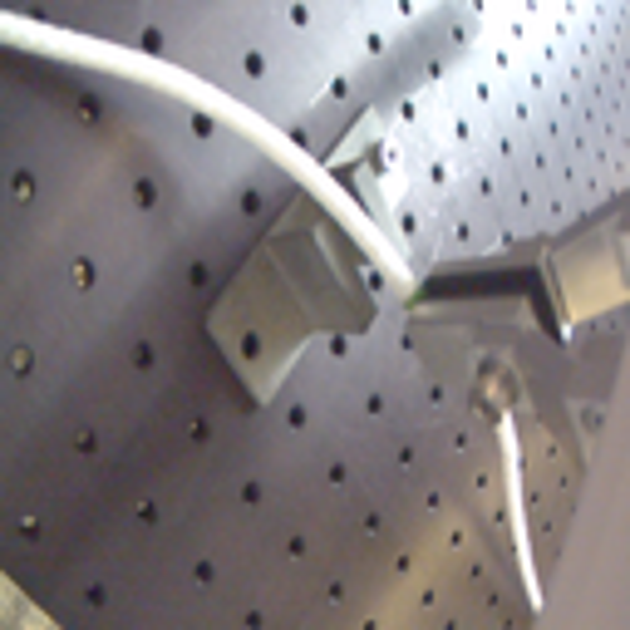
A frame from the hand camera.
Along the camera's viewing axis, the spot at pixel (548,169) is 26.9 cm out.
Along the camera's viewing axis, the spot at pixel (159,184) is 14.4 cm out.
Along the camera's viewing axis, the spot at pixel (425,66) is 20.7 cm out.
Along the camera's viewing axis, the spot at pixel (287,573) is 17.3 cm out.
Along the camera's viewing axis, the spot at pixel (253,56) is 16.5 cm out.
